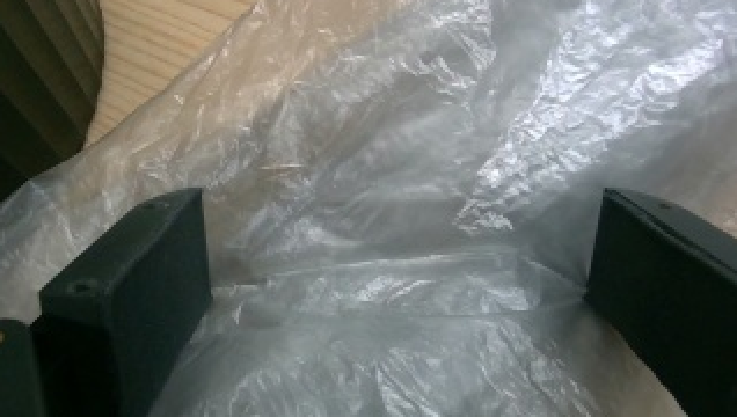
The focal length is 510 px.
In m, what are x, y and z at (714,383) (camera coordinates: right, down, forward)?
(0.044, 0.022, 0.066)

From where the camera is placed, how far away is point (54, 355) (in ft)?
0.20

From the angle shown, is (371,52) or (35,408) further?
(371,52)

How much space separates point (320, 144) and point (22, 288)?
0.06 metres

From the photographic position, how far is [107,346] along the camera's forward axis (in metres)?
0.06

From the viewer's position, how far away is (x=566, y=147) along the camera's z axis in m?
0.09

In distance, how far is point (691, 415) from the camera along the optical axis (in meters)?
0.07

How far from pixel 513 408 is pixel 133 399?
2.48 inches

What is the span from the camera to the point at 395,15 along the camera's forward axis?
0.10 m

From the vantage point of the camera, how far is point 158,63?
12.9 centimetres

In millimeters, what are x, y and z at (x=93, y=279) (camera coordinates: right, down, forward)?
(-34, 9, 62)

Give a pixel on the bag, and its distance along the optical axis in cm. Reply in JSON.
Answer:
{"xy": [471, 142], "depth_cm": 9.8}

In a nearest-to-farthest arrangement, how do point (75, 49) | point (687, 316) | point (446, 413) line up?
point (687, 316) < point (446, 413) < point (75, 49)

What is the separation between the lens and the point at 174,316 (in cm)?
7.6

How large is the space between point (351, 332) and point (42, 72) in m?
0.08

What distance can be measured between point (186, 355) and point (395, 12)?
7.4cm

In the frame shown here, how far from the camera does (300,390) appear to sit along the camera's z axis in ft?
0.30

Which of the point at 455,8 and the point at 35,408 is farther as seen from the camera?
the point at 455,8
